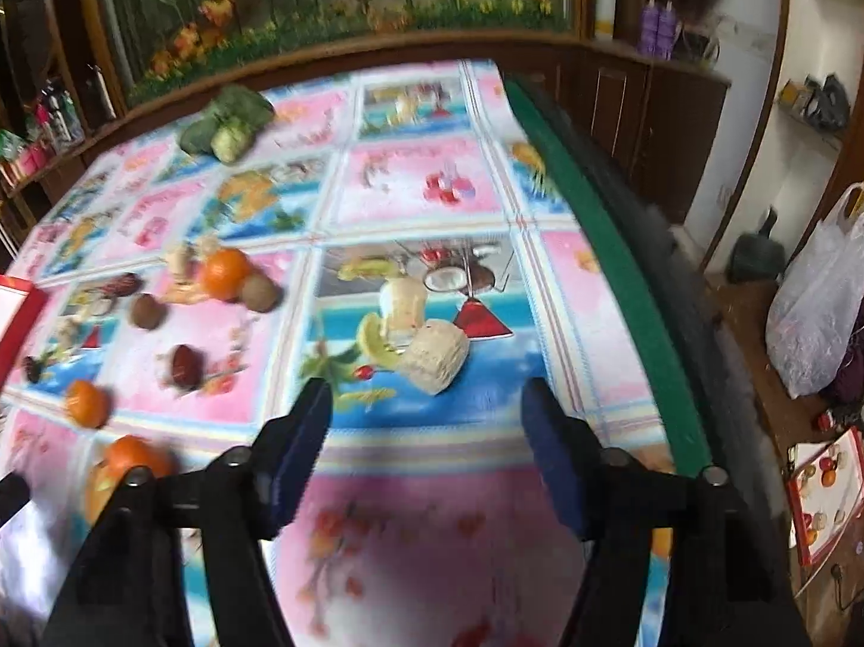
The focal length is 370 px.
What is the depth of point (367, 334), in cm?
19.1
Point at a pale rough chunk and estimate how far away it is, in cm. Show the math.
Location: (436, 352)
Edge pixels: (415, 386), (453, 325)
Span in the image = sqrt((453 - 415)^2 + (386 - 325)^2) = 72 px
True span: about 3.2 cm
Distance from the camera = focal length * true span / span in the image = 370 * 3.2 / 72 = 16.4 cm
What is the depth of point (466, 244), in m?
0.233
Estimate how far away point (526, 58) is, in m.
1.001
